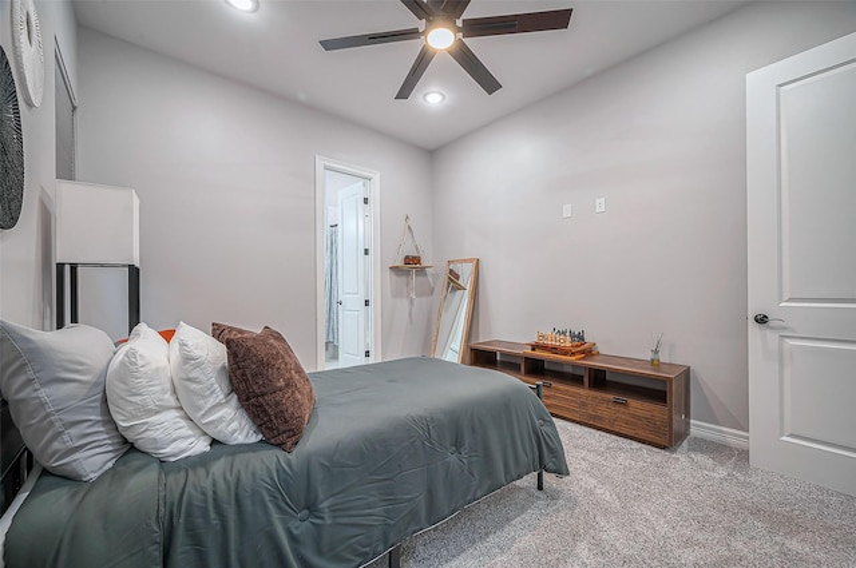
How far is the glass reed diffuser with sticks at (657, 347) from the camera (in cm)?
279.7
